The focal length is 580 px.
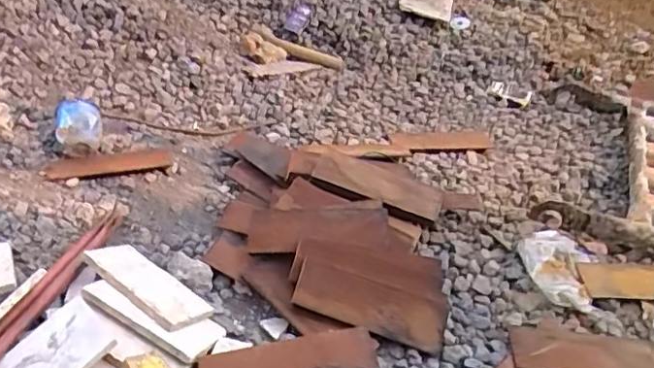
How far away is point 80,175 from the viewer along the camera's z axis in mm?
1194

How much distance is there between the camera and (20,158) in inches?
48.34

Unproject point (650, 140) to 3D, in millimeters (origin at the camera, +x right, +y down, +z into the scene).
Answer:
(755, -102, 1354)

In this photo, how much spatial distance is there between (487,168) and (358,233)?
43.4 cm

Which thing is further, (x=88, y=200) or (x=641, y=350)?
(x=88, y=200)

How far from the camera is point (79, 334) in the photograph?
30.59 inches

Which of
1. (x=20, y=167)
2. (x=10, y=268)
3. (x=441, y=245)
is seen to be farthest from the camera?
(x=20, y=167)

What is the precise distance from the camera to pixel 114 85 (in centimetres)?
147.2

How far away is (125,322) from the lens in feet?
2.718

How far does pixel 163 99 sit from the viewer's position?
4.827 ft

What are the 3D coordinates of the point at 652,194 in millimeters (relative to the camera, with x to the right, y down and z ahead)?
(662, 22, 1181)

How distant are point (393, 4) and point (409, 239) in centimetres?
125.3

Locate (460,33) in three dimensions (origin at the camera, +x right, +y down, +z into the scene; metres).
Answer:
(0.432, -0.487, 1.876)

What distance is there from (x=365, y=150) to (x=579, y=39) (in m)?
0.882

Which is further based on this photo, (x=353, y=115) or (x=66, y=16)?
(x=66, y=16)

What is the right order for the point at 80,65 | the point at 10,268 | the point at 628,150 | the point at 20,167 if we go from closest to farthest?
the point at 10,268
the point at 20,167
the point at 628,150
the point at 80,65

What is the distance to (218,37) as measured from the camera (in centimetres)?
190.0

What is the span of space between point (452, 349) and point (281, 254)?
315 mm

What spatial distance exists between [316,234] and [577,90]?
0.951m

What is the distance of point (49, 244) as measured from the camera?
3.312ft

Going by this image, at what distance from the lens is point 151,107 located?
1.443 meters

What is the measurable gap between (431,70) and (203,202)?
81.9 cm

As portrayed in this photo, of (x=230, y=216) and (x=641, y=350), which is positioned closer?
(x=641, y=350)
